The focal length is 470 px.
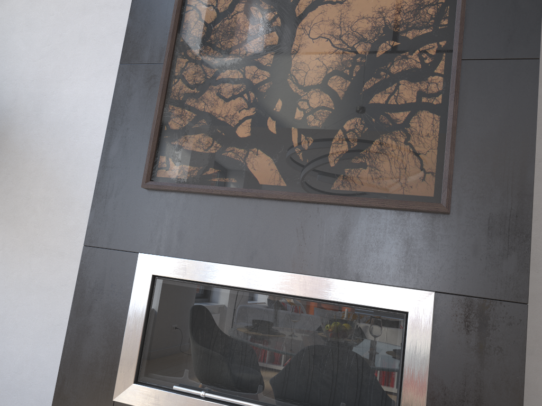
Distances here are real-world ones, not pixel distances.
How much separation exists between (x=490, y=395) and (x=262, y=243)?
2.60 feet

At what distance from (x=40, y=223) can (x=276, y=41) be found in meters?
1.42

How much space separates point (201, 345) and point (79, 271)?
563 millimetres

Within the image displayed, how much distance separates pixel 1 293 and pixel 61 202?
0.52m

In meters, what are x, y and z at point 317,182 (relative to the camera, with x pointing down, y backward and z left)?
(-0.07, -1.53, -0.15)

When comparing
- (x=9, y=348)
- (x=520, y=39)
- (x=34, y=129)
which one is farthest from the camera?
(x=34, y=129)

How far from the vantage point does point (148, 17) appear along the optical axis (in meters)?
1.88

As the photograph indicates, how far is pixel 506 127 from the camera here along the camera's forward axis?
141 cm

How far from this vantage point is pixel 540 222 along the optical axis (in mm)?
1621

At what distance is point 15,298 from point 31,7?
154 centimetres

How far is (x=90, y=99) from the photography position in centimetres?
230

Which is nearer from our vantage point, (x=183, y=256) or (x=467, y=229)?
(x=467, y=229)

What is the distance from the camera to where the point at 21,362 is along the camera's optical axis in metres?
2.12

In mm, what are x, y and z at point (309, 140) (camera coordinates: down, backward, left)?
(-207, -1565, -130)

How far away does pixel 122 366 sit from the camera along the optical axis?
1.62m

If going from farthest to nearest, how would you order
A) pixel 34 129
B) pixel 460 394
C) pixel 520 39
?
pixel 34 129, pixel 520 39, pixel 460 394

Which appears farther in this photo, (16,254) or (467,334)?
(16,254)

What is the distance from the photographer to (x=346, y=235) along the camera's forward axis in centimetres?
149

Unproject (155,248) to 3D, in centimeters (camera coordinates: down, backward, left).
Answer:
(16, -167, 41)

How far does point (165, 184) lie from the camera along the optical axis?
1.68 metres

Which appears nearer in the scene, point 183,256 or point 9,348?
point 183,256

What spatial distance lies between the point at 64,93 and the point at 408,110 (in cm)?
172

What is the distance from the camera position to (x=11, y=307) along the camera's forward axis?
2.20 metres
